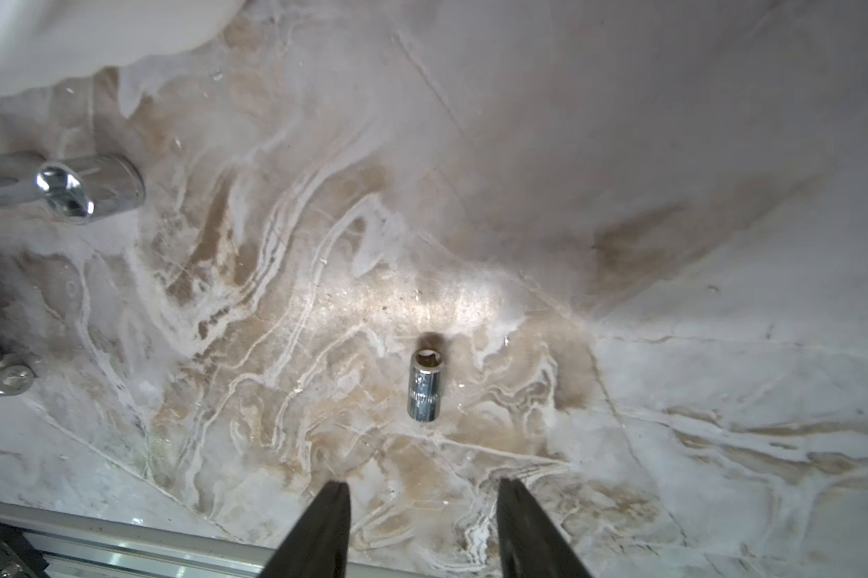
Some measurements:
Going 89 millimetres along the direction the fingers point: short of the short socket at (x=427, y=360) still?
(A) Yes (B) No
(B)
